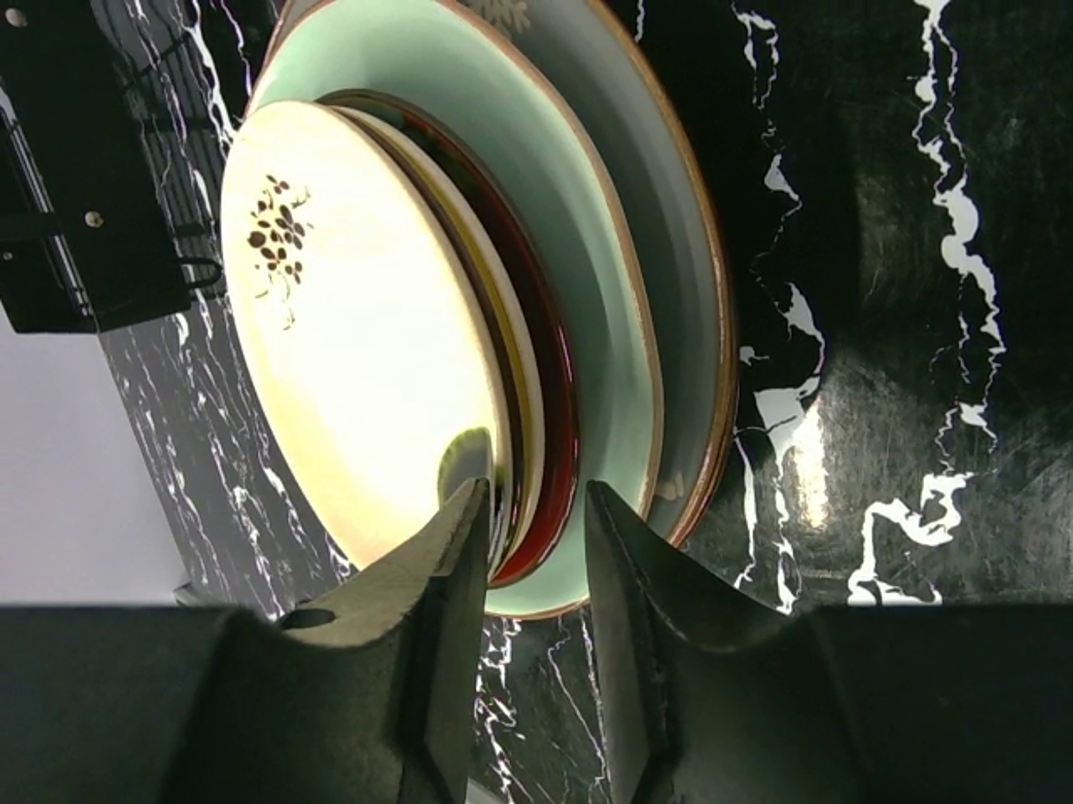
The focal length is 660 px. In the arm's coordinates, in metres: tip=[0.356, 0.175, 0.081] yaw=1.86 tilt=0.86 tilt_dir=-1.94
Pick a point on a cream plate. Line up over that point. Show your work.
Cream plate: at (362, 334)
Where the gripper would land: (589, 464)
Offset right in the picture ≈ -0.083 m
Offset up in the picture ≈ 0.020 m
Picture right, in the arm's axes = (cos(yaw), sin(yaw)) = (cos(1.86), sin(1.86)) = (-0.285, 0.958)
Picture up, in the arm's axes = (-sin(yaw), cos(yaw)) = (-0.958, -0.285)
Move = offset right × picture right + offset up × picture up = -0.083 × (-0.285, 0.958) + 0.020 × (-0.958, -0.285) = (0.004, -0.085) m
Target = tip + move = (0.356, 0.175) + (0.004, -0.085) = (0.360, 0.090) m
Length of the move = √(0.004² + (-0.085)²) = 0.085 m
Lined up before moving (within 0.02 m)? 0.085 ≥ 0.02, so no
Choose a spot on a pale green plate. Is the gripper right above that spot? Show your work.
Pale green plate: at (423, 51)
Where the gripper would land: (589, 464)
Offset right in the picture ≈ -0.054 m
Offset up in the picture ≈ 0.096 m
Picture right, in the arm's axes = (cos(yaw), sin(yaw)) = (cos(1.86), sin(1.86)) = (-0.285, 0.958)
Picture up, in the arm's axes = (-sin(yaw), cos(yaw)) = (-0.958, -0.285)
Move = offset right × picture right + offset up × picture up = -0.054 × (-0.285, 0.958) + 0.096 × (-0.958, -0.285) = (-0.077, -0.079) m
Target = tip + move = (0.356, 0.175) + (-0.077, -0.079) = (0.279, 0.096) m
Length of the move = √((-0.077)² + (-0.079)²) = 0.110 m
Lined up (within 0.02 m)? 0.110 ≥ 0.02, so no
